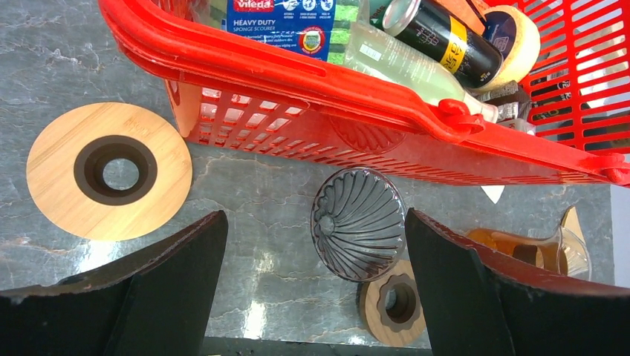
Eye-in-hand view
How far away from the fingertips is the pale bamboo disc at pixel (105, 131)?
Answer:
0.224 m
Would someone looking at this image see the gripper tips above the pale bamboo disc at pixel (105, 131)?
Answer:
no
